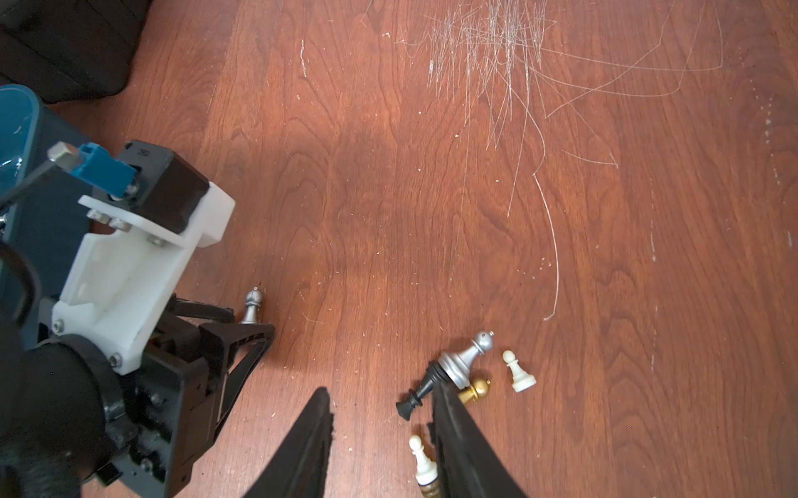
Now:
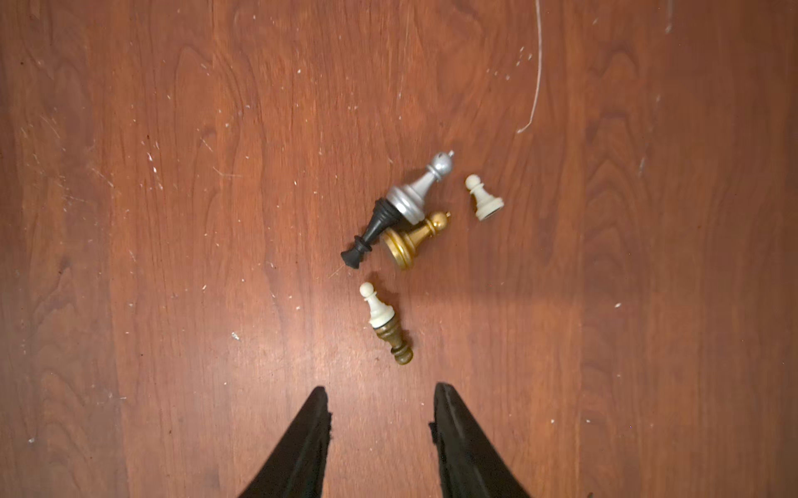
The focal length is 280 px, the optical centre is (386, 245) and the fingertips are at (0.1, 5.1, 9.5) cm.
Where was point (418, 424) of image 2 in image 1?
out of view
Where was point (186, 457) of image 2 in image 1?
out of view
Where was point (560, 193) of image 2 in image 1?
[584, 376]
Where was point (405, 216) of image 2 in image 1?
[453, 380]
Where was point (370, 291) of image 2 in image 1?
[419, 446]
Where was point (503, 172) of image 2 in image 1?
[534, 350]
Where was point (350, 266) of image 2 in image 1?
[402, 416]
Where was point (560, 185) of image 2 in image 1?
[583, 368]
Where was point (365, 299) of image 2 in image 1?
[413, 452]
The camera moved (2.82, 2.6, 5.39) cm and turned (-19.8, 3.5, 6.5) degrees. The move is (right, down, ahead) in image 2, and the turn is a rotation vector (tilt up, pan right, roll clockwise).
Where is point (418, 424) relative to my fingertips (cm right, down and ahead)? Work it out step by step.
Same point in image 1: out of view, so can't triangulate
Depth ≈ 17.8 cm
Right of the camera ≈ 2.1 cm
Down from the camera ≈ 10.7 cm
From the fingertips = (right, down, depth) − fingertips = (2.1, 10.7, 17.8) − (0.1, 5.1, 9.5) = (2.0, 5.6, 8.3) cm
Between the fingers? no
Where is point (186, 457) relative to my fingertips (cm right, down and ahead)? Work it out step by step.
Same point in image 1: out of view, so can't triangulate
Depth ≈ 19.0 cm
Right of the camera ≈ -13.6 cm
Down from the camera ≈ 13.5 cm
From the fingertips = (right, down, depth) − fingertips = (-13.6, 13.5, 19.0) − (0.1, 5.1, 9.5) = (-13.7, 8.4, 9.5) cm
Between the fingers? no
